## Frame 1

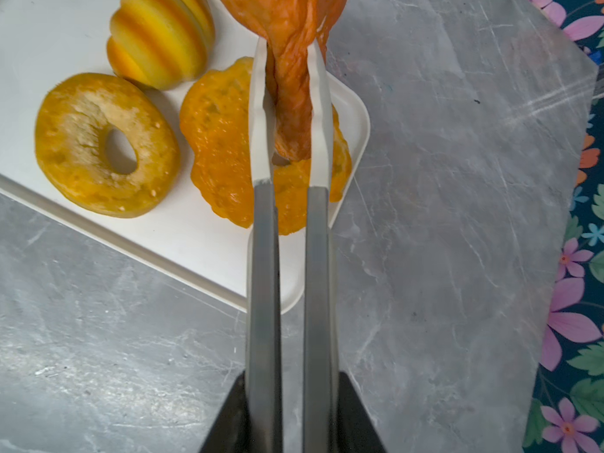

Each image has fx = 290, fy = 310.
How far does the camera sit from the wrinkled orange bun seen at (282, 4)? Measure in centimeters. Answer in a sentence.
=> In camera coordinates, the wrinkled orange bun seen at (282, 4) has a depth of 11.3 cm.
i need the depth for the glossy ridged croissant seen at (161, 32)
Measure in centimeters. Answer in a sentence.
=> In camera coordinates, the glossy ridged croissant seen at (161, 32) has a depth of 20.0 cm.
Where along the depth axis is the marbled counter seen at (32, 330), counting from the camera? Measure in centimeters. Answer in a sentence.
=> The camera sees the marbled counter seen at (32, 330) at a depth of 20.4 cm.
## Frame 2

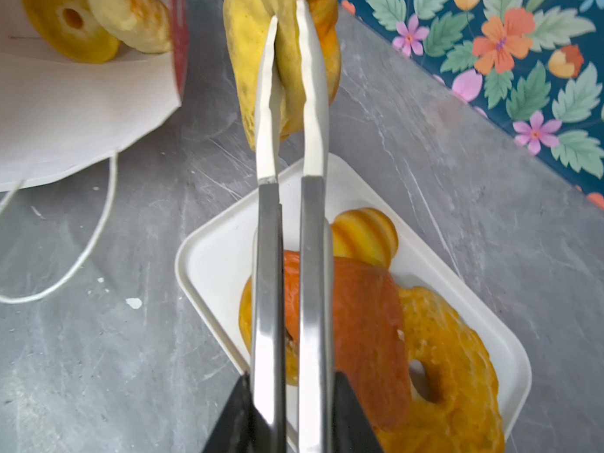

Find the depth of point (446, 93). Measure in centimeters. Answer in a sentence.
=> Point (446, 93) sits 46.6 cm from the camera.
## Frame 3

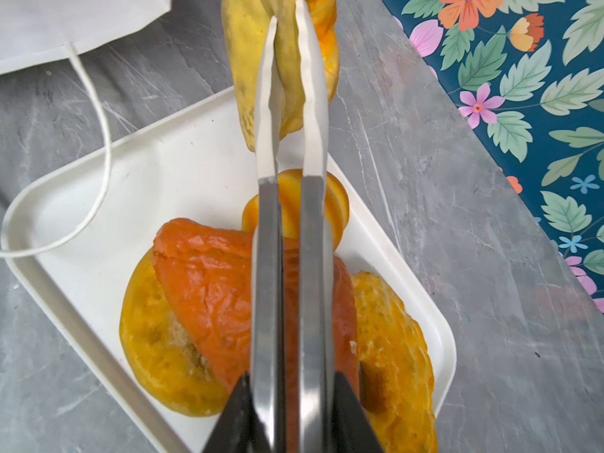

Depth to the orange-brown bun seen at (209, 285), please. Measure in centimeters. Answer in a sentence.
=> The estimated depth of the orange-brown bun seen at (209, 285) from the camera is 13.0 cm.
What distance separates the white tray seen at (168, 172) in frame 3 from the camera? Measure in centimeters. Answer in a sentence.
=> The z-distance from the camera to the white tray seen at (168, 172) in frame 3 is 20.3 cm.
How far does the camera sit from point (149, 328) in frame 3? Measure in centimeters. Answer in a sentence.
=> The camera is separated from point (149, 328) in frame 3 by 14.3 cm.
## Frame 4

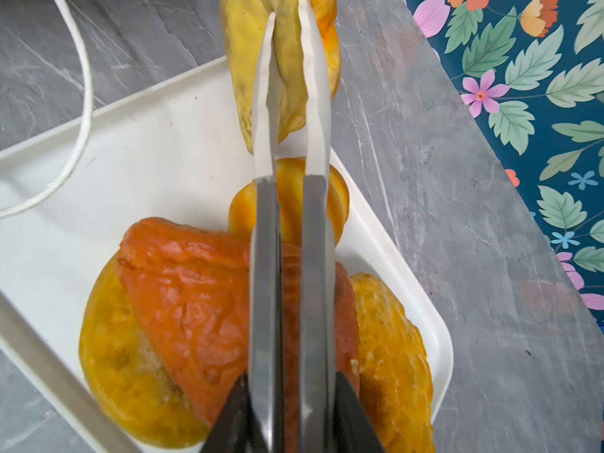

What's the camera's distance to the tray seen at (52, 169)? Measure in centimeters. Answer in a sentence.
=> Relative to the camera, the tray seen at (52, 169) sits at a depth of 14.7 cm.
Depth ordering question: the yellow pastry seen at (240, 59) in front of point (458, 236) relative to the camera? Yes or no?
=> yes
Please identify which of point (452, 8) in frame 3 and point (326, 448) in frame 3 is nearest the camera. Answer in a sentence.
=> Checking point (452, 8) in frame 3 against point (326, 448) in frame 3, the one with less depth is point (326, 448) in frame 3.
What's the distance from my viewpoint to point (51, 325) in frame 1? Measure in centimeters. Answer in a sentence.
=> In camera coordinates, point (51, 325) in frame 1 has a depth of 20.7 cm.
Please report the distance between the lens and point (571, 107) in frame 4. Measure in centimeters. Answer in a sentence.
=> In camera coordinates, point (571, 107) in frame 4 has a depth of 37.7 cm.
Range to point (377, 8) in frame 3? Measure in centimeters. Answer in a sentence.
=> Point (377, 8) in frame 3 lies at roughly 38.9 cm from the camera.
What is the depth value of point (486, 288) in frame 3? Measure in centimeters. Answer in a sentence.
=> Point (486, 288) in frame 3 has a depth from the camera of 35.5 cm.
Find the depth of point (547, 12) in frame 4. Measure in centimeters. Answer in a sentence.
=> The photo places point (547, 12) in frame 4 at a depth of 33.7 cm.
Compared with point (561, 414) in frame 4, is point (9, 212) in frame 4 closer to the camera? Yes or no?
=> yes
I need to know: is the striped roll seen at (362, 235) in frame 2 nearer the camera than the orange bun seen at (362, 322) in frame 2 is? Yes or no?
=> no
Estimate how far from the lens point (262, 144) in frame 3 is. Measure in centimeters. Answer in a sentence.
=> The scene depth at point (262, 144) in frame 3 is 10.5 cm.
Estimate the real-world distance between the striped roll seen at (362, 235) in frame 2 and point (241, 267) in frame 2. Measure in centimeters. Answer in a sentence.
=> Measured point to point, the striped roll seen at (362, 235) in frame 2 and point (241, 267) in frame 2 are 11.7 cm apart.
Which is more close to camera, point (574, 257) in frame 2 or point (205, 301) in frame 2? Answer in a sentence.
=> Looking at point (574, 257) in frame 2 and point (205, 301) in frame 2, the camera sits closer to point (205, 301) in frame 2.
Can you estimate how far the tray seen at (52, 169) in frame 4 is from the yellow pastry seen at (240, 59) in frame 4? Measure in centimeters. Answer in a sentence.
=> Between the yellow pastry seen at (240, 59) in frame 4 and the tray seen at (52, 169) in frame 4, the distance is 11.3 cm.
